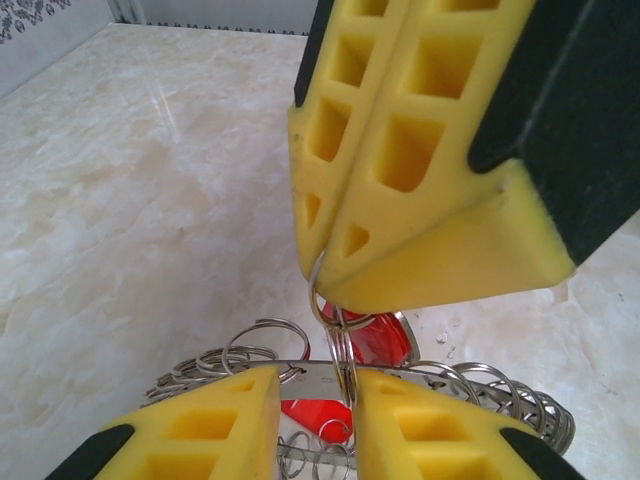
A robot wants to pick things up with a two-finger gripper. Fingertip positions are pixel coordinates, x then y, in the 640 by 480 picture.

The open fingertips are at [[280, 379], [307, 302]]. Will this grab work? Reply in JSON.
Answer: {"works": true}

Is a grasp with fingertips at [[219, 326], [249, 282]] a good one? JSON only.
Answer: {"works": false, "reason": "misses"}

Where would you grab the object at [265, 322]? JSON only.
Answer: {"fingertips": [[236, 307], [334, 370]]}

